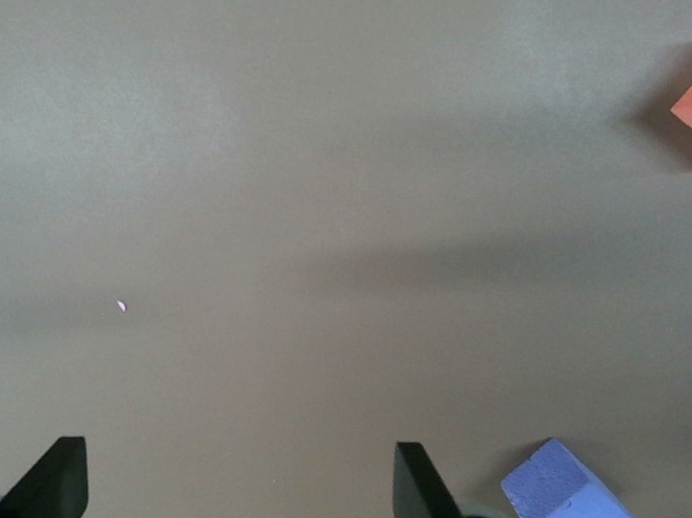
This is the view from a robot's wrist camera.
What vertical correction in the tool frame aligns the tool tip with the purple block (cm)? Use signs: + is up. -12
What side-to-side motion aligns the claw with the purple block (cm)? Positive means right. 22
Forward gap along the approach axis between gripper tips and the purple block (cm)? 20
